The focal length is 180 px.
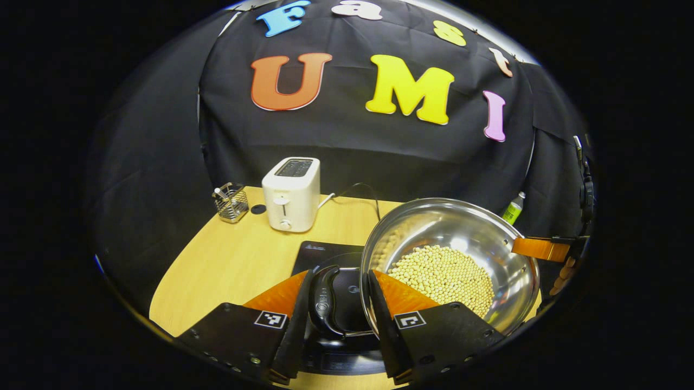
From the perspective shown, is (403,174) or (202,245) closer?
(202,245)

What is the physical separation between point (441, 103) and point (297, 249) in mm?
754

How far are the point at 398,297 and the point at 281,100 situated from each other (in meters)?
0.678

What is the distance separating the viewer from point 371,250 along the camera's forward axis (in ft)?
0.544

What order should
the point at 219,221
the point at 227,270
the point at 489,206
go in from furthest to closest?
1. the point at 489,206
2. the point at 219,221
3. the point at 227,270

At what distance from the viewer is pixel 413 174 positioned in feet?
2.157

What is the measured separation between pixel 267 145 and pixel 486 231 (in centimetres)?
71.1

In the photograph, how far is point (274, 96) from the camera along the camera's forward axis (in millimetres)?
491

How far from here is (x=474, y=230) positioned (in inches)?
9.17

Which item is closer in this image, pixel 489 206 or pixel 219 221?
pixel 219 221

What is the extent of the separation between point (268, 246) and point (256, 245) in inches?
1.26

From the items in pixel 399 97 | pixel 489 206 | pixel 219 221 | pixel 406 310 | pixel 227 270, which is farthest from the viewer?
pixel 489 206

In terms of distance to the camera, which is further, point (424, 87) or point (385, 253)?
point (424, 87)

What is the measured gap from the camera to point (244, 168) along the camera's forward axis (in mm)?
630

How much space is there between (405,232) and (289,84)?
641 millimetres

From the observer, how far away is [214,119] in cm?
49.1

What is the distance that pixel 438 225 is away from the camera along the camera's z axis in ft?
0.810

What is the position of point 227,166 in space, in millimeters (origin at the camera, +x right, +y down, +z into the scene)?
(-511, -151, 619)

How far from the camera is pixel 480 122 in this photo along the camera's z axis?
19.94 inches

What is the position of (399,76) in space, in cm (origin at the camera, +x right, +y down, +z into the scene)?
(20.1, -50.4, 46.6)

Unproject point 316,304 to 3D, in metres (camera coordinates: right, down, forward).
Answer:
(-0.020, 0.084, 0.098)

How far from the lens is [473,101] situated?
0.469 meters

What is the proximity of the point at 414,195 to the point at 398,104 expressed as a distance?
16.84 inches
